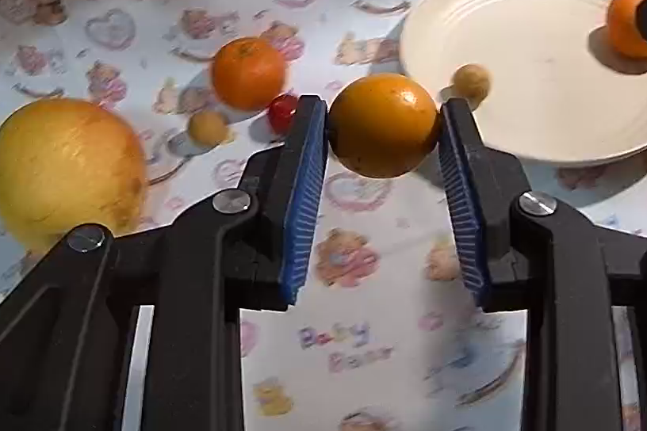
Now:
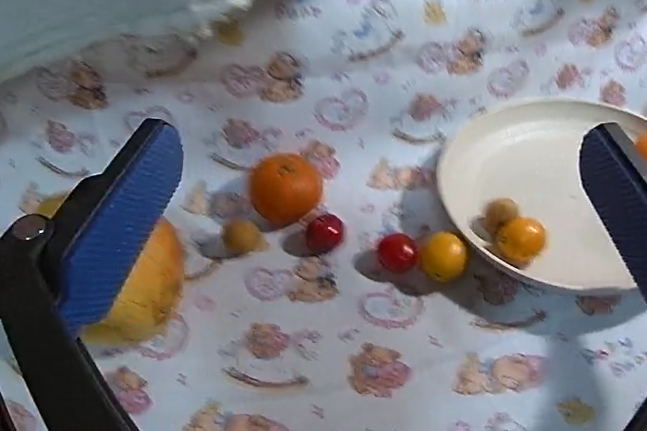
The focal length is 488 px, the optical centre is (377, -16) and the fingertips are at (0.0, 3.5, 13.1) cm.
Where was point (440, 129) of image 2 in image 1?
out of view
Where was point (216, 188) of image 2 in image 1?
[184, 83]
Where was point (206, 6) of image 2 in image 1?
out of view
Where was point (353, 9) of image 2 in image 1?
out of view
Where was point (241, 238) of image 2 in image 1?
[203, 130]
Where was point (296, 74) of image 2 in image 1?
out of view
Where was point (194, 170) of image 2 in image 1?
[160, 68]
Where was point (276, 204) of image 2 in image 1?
[235, 91]
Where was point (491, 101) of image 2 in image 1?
out of view
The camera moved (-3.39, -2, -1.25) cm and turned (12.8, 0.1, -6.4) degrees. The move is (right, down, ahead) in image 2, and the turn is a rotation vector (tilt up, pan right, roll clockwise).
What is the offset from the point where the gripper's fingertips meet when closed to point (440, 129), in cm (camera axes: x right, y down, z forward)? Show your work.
Same point in image 1: out of view, so can't triangulate
Estimated depth ≈ 36.1 cm
Right of the camera ≈ 4.9 cm
Down from the camera ≈ 11.2 cm
From the fingertips = (right, down, depth) - fingertips = (4.9, 11.2, 36.1) - (0.0, 3.5, 13.1) = (4.9, 7.7, 23.0) cm
Between the fingers? no
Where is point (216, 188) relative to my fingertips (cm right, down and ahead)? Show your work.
Same point in image 1: (184, 83)
Lens distortion: large, but it mostly cancels out here
With the camera's turn undone = (184, 83) rotated by (-12.8, -0.1, 6.4) degrees = (153, 179)
Shift in x = 153 - 216 = -63 px
Pixels from centre = 153 - 377 = -224 px
Depth = (focal length * move right - pixels from centre * move ahead) / shift = (488 * (-3.39) - (-224) * (-1.25)) / (-63) = (-1654.32 - 280) / (-63) = -1934.32 / (-63) = 30.7 cm
Right of the camera ≈ -11.2 cm
Down from the camera ≈ 14.2 cm
From the fingertips = (right, down, depth) - fingertips = (-11.2, 14.2, 30.7) - (0.0, 3.5, 13.1) = (-11.2, 10.7, 17.6) cm
Between the fingers? no
